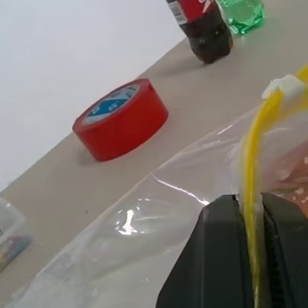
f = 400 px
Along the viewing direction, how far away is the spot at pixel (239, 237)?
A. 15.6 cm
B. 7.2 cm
B

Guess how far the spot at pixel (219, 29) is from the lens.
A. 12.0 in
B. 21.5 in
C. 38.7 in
B

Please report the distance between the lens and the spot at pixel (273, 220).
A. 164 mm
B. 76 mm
B

